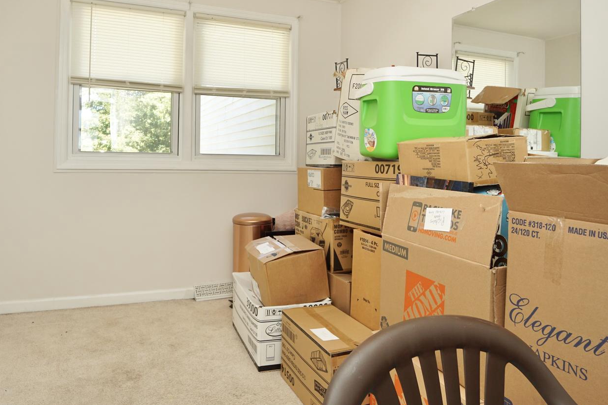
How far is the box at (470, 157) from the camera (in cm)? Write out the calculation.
Endpoints: (399, 163), (527, 155)
Physical size ≈ 47.6 cm
Apparent size = √((527 - 399)² + (163 - 155)²) = 128 px
Focal length ≈ 420 px
Depth = focal length · physical size / apparent size = 420 · 47.6 / 128 = 156.2 cm
